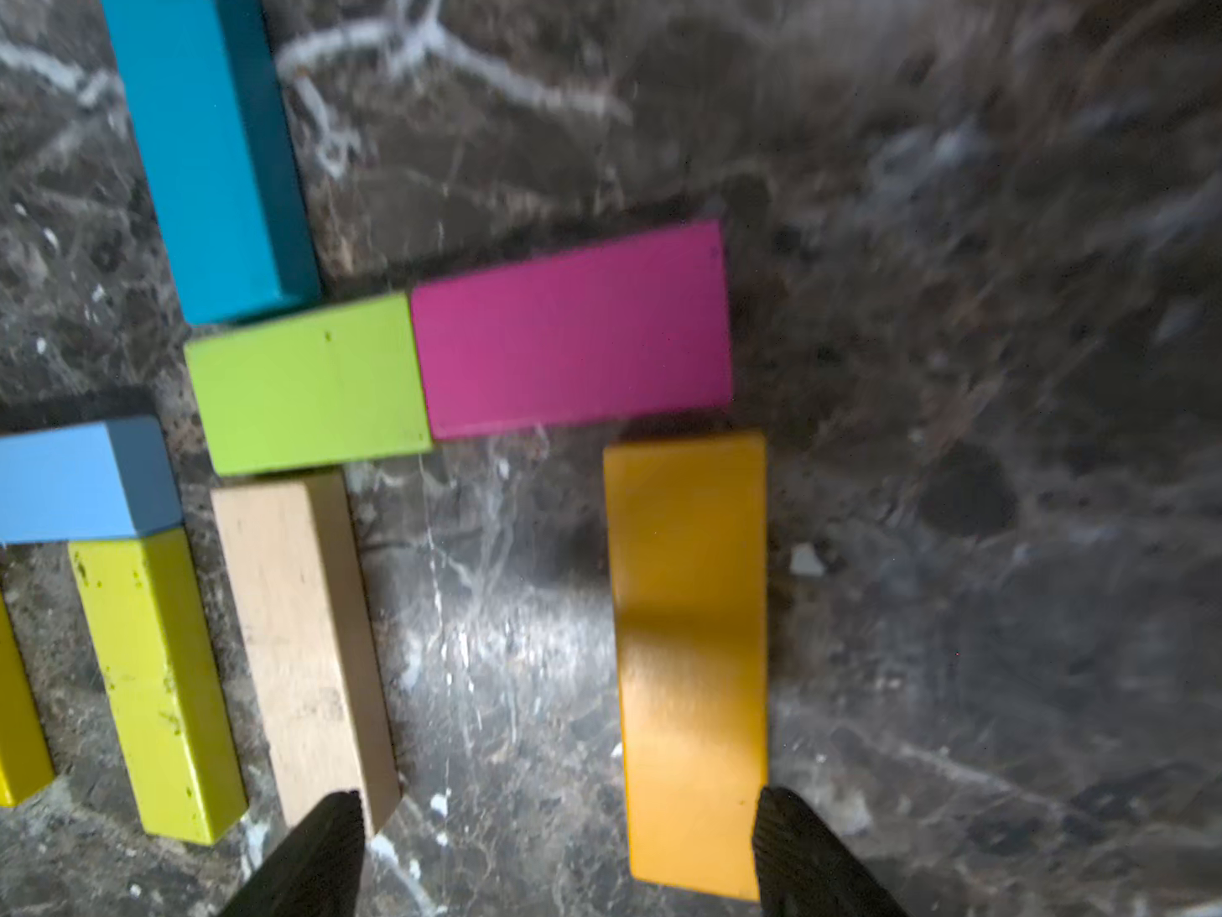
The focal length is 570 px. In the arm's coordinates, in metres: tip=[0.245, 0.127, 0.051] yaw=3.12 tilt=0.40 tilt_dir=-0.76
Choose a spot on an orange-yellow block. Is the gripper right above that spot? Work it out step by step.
Orange-yellow block: at (689, 658)
Spot straight below the gripper: (608, 686)
Gap right in the image ~ 0.020 m
Gap up in the image ~ 0.018 m
Image right, in the arm's axes = (cos(yaw), sin(yaw)) = (cos(3.12), sin(3.12)) = (-1.000, 0.022)
Image up, in the arm's axes = (-sin(yaw), cos(yaw)) = (-0.022, -1.000)
Move = gap right * image right + gap up * image up = 0.020 * (-1.000, 0.022) + 0.018 * (-0.022, -1.000) = (-0.020, -0.018) m
Goal = tip + move = (0.245, 0.127) + (-0.020, -0.018) = (0.225, 0.109) m
Length of the move = sqrt((-0.020)**2 + (-0.018)**2) = 0.027 m
Lined up (within 0.02 m)? 0.027 >= 0.02, so no
